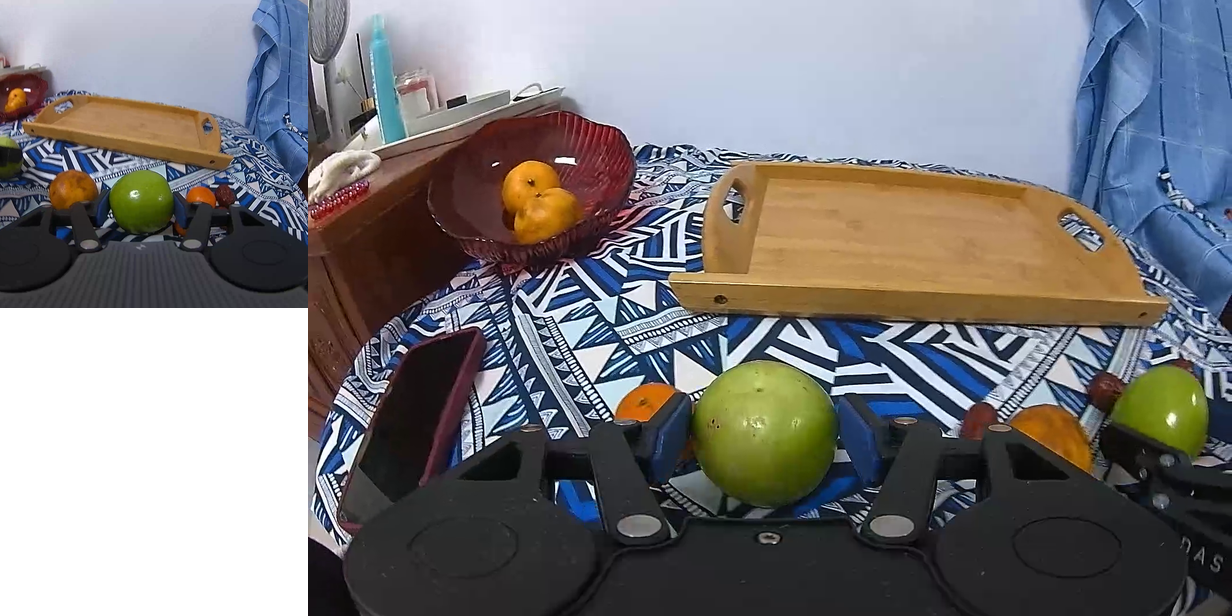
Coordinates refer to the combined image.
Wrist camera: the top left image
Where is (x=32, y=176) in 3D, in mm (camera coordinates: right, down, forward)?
(-166, 32, 200)

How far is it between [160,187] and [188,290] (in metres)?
0.085

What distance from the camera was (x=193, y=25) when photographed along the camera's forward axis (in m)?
0.560

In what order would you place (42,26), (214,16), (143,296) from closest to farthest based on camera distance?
(143,296) < (214,16) < (42,26)

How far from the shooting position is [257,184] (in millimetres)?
259

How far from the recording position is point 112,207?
11.8cm

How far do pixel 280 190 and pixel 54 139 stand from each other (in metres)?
0.413

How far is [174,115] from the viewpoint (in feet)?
1.486

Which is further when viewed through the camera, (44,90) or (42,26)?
(42,26)

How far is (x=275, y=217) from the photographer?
168 mm

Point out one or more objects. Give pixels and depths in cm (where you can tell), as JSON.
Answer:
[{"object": "dark red date", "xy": [225, 195], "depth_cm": 20.2}, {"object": "shiny green apple", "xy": [141, 201], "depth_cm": 11.1}, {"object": "blue checked cloth", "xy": [290, 78]}]

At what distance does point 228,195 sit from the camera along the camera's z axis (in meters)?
0.203

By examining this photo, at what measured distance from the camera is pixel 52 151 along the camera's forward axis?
9.97 inches

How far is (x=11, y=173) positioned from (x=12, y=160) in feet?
0.120

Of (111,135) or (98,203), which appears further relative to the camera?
(111,135)

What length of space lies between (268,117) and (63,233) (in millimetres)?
708

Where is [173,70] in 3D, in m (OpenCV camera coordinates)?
(0.085, -0.339, 0.666)

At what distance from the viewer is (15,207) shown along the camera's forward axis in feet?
0.462
